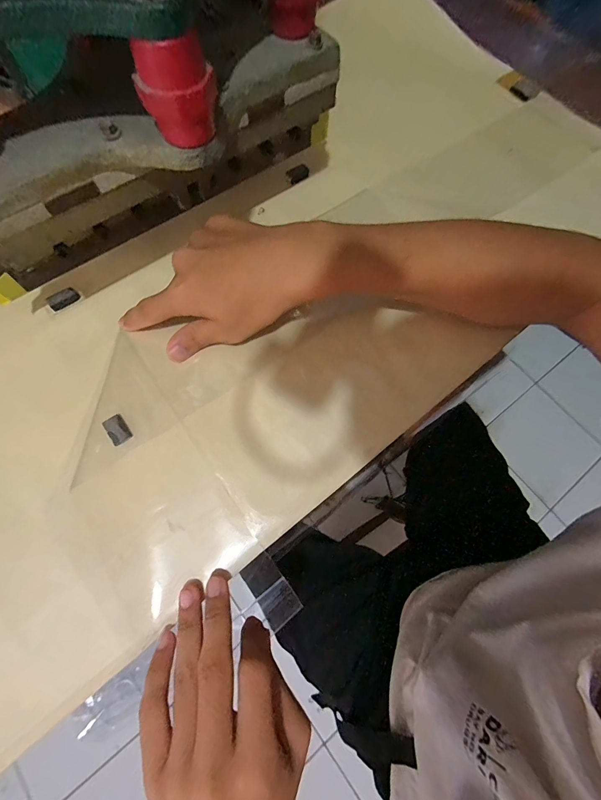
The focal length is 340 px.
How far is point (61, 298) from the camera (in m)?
0.29
